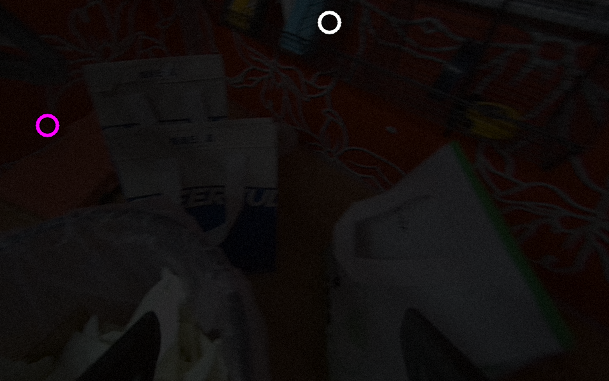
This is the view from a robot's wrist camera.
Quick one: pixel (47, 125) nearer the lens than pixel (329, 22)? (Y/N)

N

